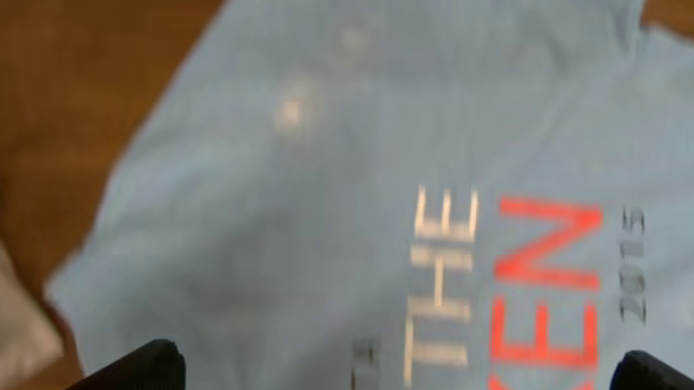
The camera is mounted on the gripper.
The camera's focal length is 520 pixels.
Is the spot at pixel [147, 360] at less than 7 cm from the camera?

no

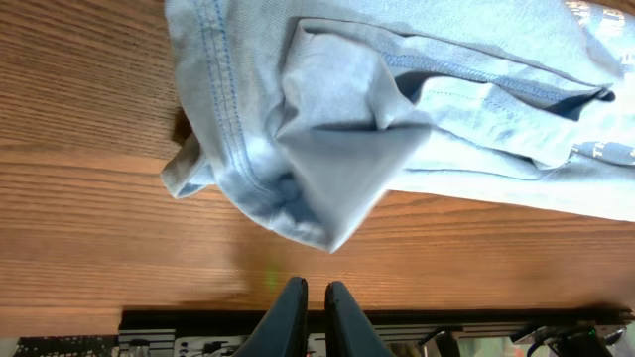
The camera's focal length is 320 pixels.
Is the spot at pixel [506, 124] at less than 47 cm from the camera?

yes

